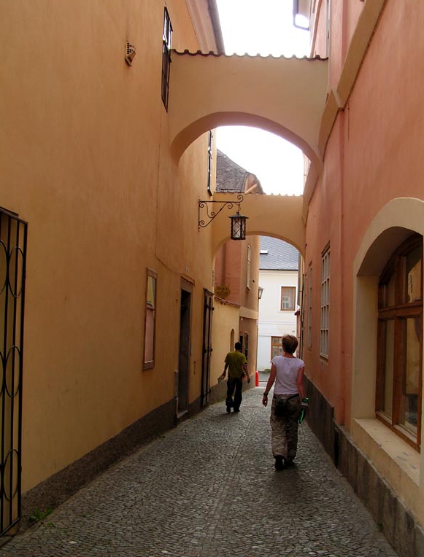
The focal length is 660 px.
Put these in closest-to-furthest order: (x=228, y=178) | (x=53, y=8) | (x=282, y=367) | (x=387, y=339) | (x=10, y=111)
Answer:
(x=10, y=111) → (x=53, y=8) → (x=387, y=339) → (x=282, y=367) → (x=228, y=178)

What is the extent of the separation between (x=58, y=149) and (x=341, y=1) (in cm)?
498

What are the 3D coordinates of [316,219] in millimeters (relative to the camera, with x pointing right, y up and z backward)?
(1910, 1088, -12080)

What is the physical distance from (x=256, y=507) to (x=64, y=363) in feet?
6.73

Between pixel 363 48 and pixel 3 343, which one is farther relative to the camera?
pixel 363 48

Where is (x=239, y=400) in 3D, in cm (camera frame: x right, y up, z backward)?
(59, -261, -1405)

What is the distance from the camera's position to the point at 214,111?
414 inches

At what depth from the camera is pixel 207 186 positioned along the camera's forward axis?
1562 cm

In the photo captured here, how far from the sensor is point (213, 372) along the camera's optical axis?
17450 millimetres

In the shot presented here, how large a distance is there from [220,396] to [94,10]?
14.0 meters

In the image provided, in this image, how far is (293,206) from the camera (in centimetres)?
1634

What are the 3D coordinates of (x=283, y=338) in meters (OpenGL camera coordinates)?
(0.84, -0.71, -7.76)

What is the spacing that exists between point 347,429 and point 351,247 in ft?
6.33

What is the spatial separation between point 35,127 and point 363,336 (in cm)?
362

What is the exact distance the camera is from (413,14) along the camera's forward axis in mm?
4230

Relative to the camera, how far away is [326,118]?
8.99 meters

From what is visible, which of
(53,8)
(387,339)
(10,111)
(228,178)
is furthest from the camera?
(228,178)

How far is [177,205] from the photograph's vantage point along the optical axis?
11.2 m

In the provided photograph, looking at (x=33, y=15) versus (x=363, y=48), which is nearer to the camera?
(x=33, y=15)

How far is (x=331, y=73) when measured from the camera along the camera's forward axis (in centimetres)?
955

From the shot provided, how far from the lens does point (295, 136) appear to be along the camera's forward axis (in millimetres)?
10508

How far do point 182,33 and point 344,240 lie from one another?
6047 millimetres

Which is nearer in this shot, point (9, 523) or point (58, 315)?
point (9, 523)
